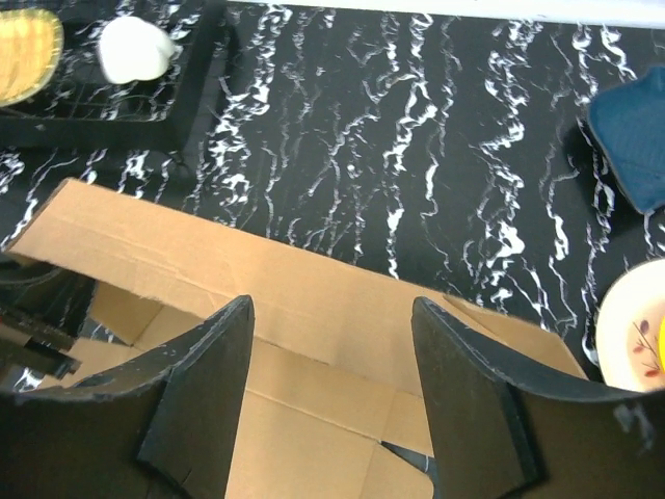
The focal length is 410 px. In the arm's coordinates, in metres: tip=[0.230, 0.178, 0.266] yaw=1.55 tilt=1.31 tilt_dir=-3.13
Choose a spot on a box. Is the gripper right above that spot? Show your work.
Box: pixel (334, 390)
Spot straight below the gripper: (347, 353)
Error right in the picture ≈ -0.024 m
Error up in the picture ≈ 0.001 m
Picture right, in the arm's axes = (cos(yaw), sin(yaw)) = (cos(1.55), sin(1.55)) = (0.021, 1.000)
Picture up, in the arm's axes = (-sin(yaw), cos(yaw)) = (-1.000, 0.021)
Move = error right × picture right + error up × picture up = -0.024 × (0.021, 1.000) + 0.001 × (-1.000, 0.021) = (-0.002, -0.024) m
New position = tip + move = (0.230, 0.178) + (-0.002, -0.024) = (0.228, 0.154) m
Distance to move = √((-0.002)² + (-0.024)²) = 0.024 m
Lined up (within 0.02 m)? 0.024 ≥ 0.02, so no
